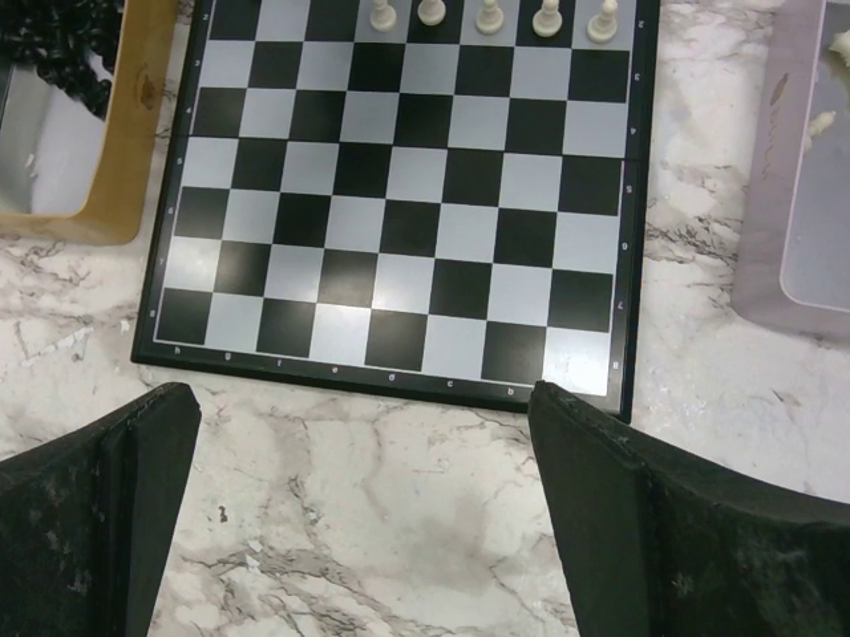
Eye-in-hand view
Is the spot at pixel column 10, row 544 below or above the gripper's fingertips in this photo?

Below.

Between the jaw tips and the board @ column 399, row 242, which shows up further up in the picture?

The board @ column 399, row 242.

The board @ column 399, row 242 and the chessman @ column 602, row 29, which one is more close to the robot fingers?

The board.

